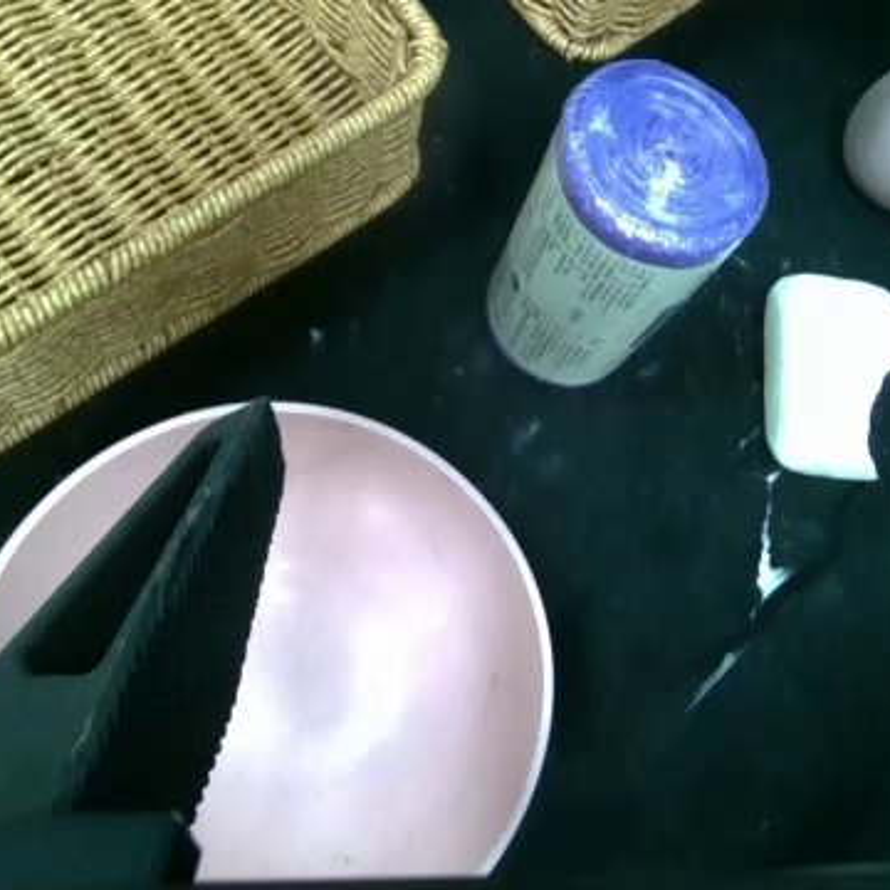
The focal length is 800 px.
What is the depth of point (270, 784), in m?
0.26
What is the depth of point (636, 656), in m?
0.30
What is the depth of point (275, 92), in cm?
32.4
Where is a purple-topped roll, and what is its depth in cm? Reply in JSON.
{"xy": [651, 189], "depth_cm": 22.0}
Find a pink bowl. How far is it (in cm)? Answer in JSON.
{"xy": [386, 740], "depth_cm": 26.8}
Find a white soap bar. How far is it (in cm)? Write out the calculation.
Position in the image: (836, 330)
Edge pixels: (838, 280), (838, 478)
Size in pixels = 478 − 280 = 198 px
Actual size ≈ 8.6 cm
Depth = focal length × actual size / size in pixels = 800 × 8.6 / 198 = 34.7 cm
